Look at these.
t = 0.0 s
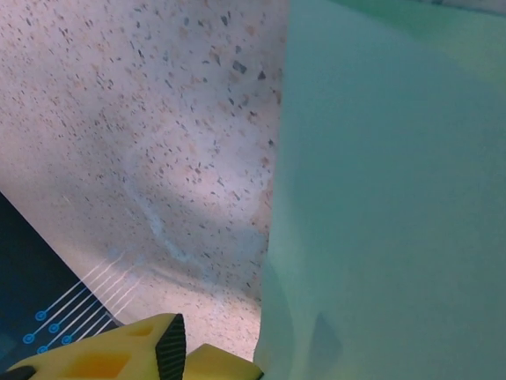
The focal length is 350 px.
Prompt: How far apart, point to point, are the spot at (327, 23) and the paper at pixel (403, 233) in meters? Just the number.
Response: 0.054

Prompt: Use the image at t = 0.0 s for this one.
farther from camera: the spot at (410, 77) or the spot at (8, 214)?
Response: spot at (8, 214)

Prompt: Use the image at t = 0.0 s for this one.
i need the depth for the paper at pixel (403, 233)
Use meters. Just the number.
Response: 0.088

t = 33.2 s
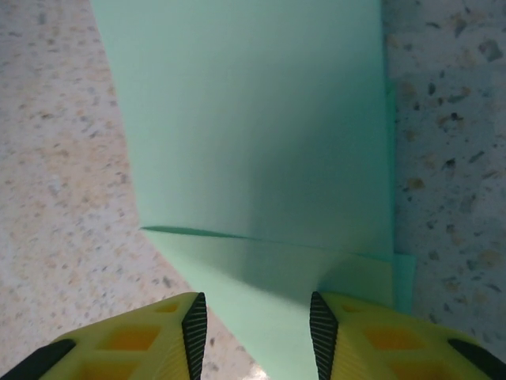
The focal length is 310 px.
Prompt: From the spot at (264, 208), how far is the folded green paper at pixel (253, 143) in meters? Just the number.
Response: 0.021

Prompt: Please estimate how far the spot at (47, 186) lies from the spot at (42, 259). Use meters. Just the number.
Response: 0.043

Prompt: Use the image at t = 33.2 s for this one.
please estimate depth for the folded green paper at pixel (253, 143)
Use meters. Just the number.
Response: 0.096

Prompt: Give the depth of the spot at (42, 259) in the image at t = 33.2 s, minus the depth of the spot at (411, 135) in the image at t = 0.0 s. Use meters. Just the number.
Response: 0.087

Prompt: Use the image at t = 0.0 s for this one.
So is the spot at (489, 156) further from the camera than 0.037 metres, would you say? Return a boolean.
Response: True

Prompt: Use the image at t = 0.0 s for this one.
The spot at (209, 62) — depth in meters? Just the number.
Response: 0.106

